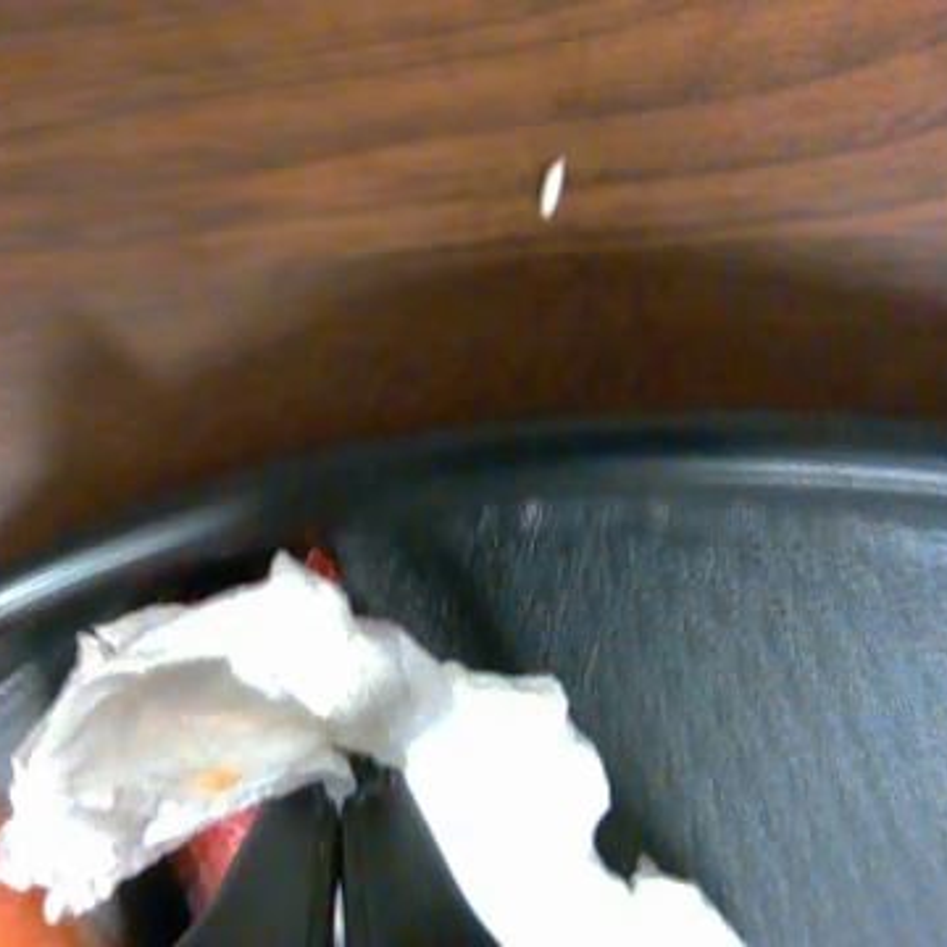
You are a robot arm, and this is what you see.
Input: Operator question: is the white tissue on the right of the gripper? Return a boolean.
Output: false
